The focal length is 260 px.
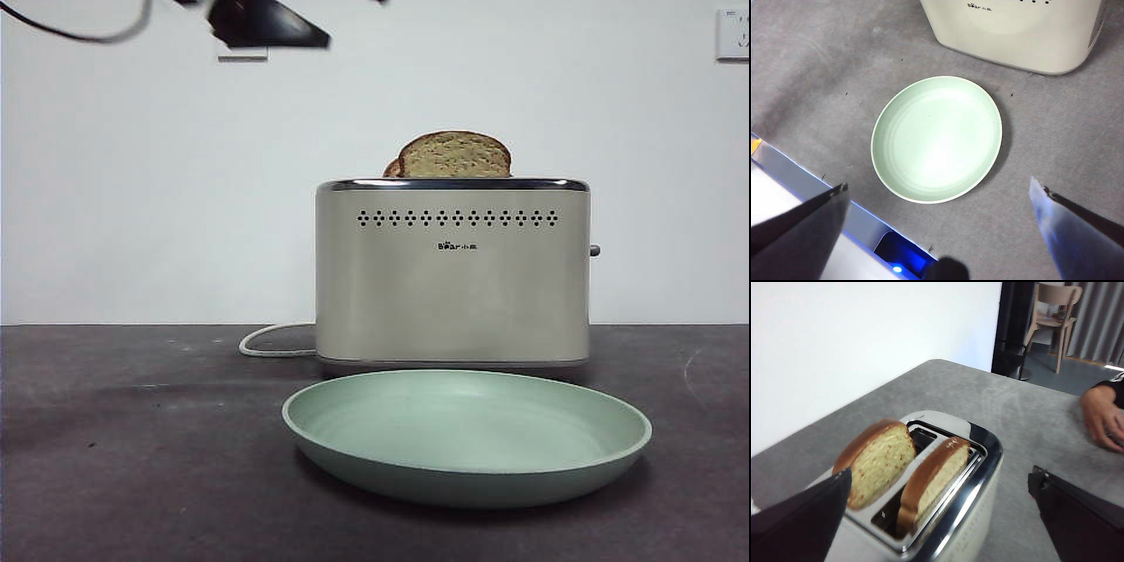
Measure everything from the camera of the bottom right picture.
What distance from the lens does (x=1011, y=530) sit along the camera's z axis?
1.455ft

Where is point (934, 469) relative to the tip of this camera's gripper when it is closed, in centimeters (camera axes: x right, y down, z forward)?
(-0.6, 1.6, 11.0)

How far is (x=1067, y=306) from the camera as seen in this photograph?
273.1cm

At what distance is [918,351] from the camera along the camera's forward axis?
97.7cm

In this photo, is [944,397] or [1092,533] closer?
[1092,533]

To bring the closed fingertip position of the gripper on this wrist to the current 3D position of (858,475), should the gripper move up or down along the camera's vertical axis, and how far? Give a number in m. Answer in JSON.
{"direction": "down", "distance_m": 0.028}

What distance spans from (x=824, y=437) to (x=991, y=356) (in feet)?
4.180

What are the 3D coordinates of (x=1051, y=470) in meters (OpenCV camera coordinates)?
(0.229, 0.102, 0.559)

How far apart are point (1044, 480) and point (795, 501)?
10.0 centimetres

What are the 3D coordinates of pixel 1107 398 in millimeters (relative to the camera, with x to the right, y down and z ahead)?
(421, -61, 677)

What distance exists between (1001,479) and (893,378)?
537 mm

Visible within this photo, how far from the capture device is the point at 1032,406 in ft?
2.531

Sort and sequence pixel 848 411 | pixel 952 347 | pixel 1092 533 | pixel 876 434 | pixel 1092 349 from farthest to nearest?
1. pixel 1092 349
2. pixel 952 347
3. pixel 848 411
4. pixel 876 434
5. pixel 1092 533

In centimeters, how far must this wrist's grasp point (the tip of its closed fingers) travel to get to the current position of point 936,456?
12.0

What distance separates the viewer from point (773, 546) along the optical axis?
7.8 centimetres

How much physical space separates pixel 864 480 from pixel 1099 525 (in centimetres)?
23.6

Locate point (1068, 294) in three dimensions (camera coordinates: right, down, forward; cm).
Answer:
(124.3, -125.2, 260.4)

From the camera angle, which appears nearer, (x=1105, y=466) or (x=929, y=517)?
(x=929, y=517)

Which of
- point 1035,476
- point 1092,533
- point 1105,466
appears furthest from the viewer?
point 1105,466

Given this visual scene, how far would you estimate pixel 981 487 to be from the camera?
0.289 m

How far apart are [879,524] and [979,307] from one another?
123.9 cm

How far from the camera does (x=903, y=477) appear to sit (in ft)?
0.978

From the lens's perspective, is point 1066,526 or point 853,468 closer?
point 1066,526

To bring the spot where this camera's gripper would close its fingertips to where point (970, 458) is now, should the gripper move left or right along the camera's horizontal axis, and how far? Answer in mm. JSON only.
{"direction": "right", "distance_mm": 34}

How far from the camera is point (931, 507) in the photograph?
0.256 meters

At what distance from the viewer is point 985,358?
5.222 ft

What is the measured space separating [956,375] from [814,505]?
869 mm
